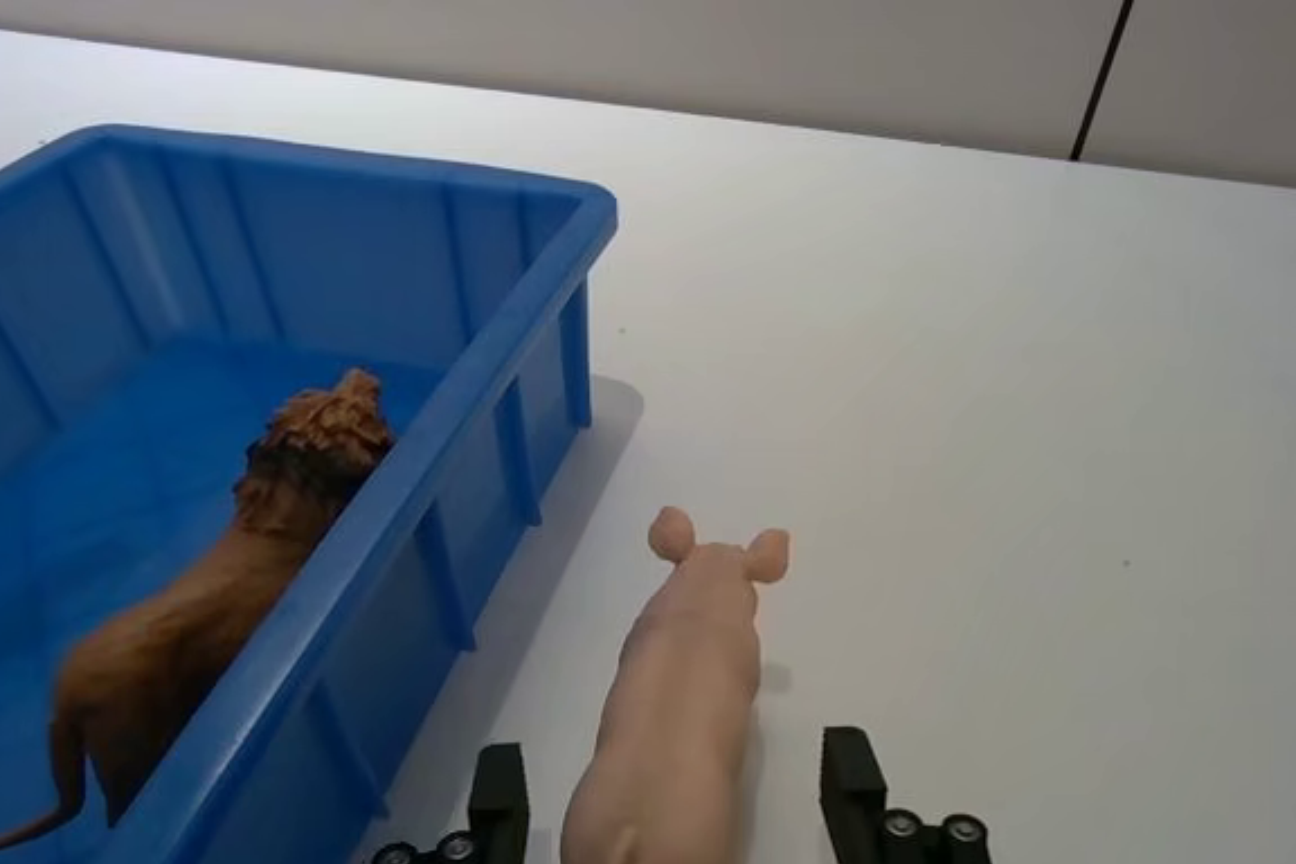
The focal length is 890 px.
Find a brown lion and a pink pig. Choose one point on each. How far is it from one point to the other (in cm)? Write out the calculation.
Brown lion: at (223, 597), depth: about 16.9 cm
Pink pig: at (689, 698), depth: about 15.7 cm
Offset in the image plane: about 9.0 cm
Depth offset = 16.9 - 15.7 = 1.2 cm
Total distance = sqrt(offset in the image plane^2 + depth offset^2) = sqrt(9.0^2 + 1.2^2) = 9.1 cm
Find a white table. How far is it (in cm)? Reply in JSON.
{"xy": [1015, 448], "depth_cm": 28.7}
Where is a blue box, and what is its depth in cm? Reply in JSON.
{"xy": [498, 397], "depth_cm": 19.5}
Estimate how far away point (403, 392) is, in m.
0.298
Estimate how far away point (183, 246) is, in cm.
29.5
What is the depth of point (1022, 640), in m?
0.231
